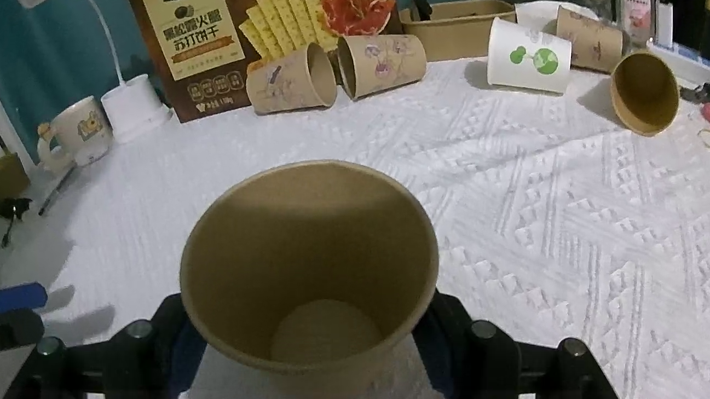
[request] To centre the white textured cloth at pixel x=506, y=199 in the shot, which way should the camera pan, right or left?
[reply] right
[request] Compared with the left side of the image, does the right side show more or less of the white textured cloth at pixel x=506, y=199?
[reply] more
